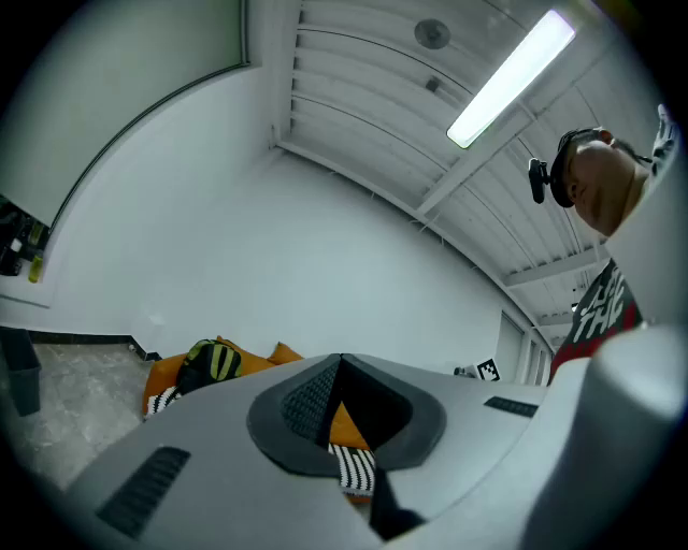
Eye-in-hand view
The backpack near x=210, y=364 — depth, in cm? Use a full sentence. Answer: In camera coordinates, the backpack near x=210, y=364 has a depth of 64.8cm.
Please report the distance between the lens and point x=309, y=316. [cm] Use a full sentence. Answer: Point x=309, y=316 lies at roughly 140.2cm from the camera.
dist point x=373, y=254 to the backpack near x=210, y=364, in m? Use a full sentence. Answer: The straight-line distance between point x=373, y=254 and the backpack near x=210, y=364 is 1.631m.
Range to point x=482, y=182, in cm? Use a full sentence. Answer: In camera coordinates, point x=482, y=182 has a depth of 118.6cm.
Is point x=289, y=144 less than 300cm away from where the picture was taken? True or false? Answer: True
